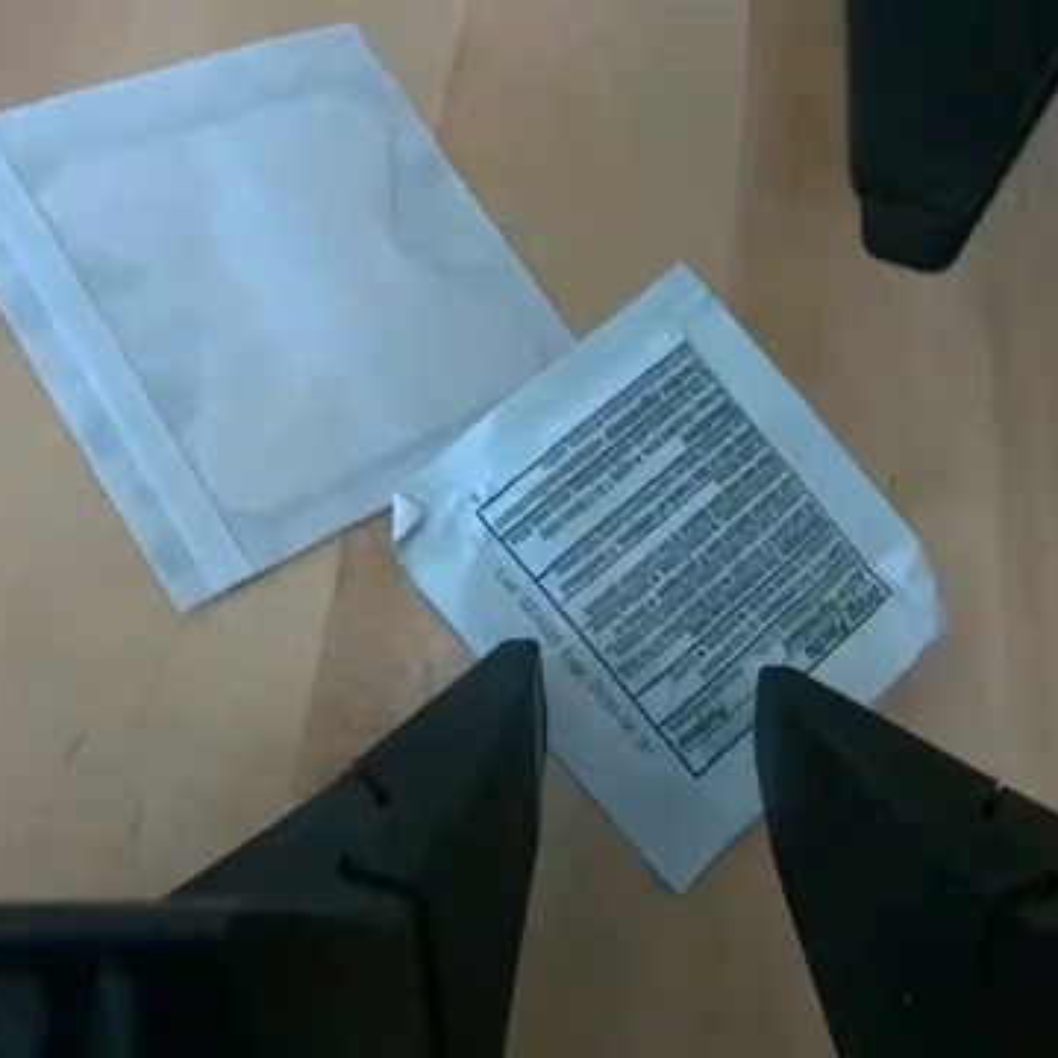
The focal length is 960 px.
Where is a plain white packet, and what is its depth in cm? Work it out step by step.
Position in the image: (242, 280)
Endpoints: (43, 383), (440, 149)
Size in pixels = sqrt((440 - 43)^2 + (383 - 149)^2) = 461 px
Real size: about 5.9 cm
Distance = focal length * real size / size in pixels = 960 * 5.9 / 461 = 12.3 cm
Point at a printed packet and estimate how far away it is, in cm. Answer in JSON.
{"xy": [680, 559], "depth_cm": 11.8}
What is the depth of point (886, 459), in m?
0.13
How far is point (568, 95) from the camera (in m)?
0.14
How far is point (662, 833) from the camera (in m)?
0.11
